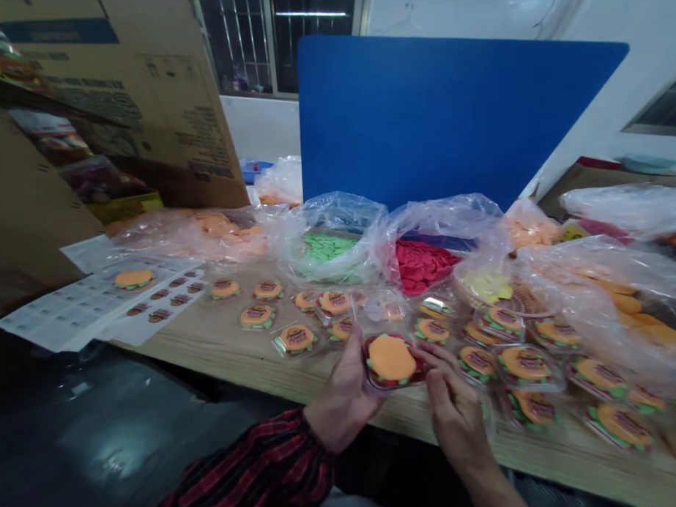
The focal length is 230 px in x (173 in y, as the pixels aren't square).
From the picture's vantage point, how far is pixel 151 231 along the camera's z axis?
1.854ft

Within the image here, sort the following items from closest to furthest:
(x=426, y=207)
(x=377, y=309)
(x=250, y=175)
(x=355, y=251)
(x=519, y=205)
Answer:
(x=377, y=309) → (x=426, y=207) → (x=355, y=251) → (x=519, y=205) → (x=250, y=175)

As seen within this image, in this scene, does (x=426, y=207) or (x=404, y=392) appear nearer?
(x=404, y=392)

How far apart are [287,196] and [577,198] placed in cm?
97.0

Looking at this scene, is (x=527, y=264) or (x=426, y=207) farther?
(x=527, y=264)

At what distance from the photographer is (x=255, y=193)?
94.6 centimetres

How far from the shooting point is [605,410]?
34.3cm

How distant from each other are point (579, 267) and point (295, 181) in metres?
0.899

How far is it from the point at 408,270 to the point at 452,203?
0.231 m

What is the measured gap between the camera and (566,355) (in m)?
0.407

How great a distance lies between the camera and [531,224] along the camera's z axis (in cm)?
73.6

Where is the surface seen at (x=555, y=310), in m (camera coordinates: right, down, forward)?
(0.445, 0.154, 0.460)

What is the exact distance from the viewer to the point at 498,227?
0.481 metres

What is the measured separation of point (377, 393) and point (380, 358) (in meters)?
0.045

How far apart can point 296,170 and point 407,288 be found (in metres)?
0.617

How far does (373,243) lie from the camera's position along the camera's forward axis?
1.740ft

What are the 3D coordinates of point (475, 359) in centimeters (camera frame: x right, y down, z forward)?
(23.8, 24.1, 39.1)

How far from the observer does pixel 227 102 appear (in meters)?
2.044

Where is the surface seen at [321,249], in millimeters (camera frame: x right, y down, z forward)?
(-48, -15, 683)

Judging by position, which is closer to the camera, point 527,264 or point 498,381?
point 498,381

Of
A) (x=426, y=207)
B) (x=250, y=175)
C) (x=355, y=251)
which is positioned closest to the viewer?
(x=426, y=207)

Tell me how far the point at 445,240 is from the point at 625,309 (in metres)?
0.455

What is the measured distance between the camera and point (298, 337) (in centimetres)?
40.0
